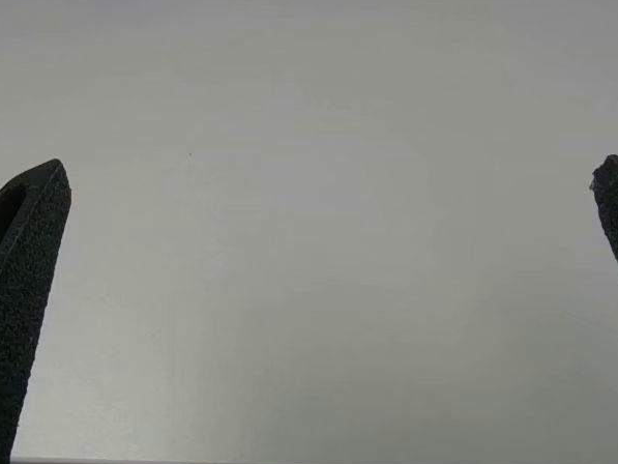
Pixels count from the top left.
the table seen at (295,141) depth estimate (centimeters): 32.1
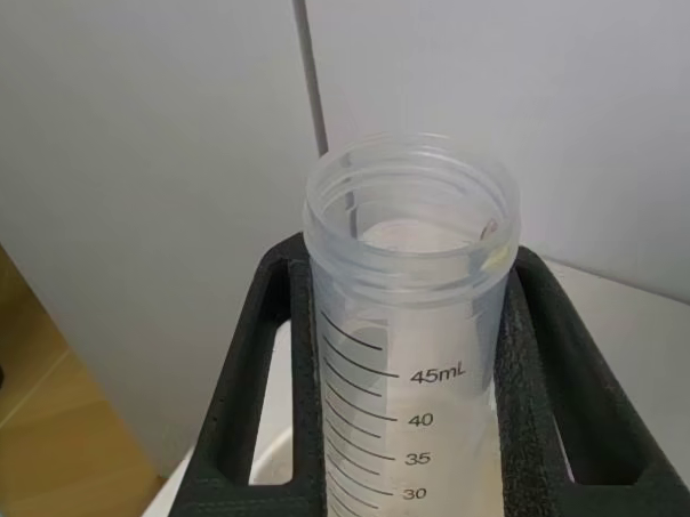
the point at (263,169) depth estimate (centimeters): 42.5
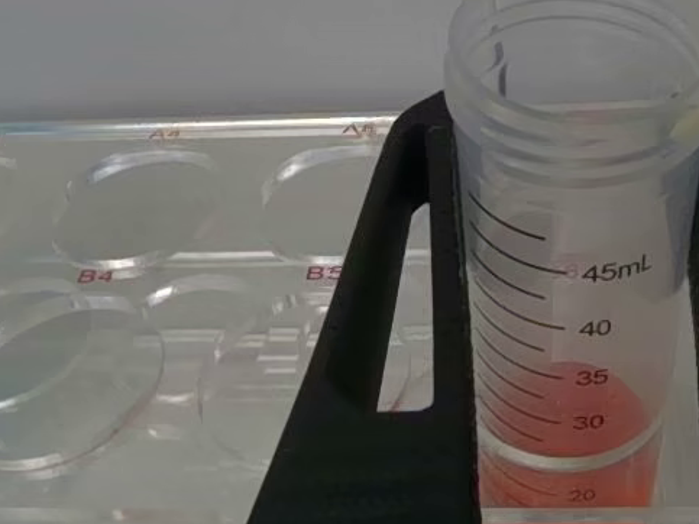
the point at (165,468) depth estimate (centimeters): 22.7
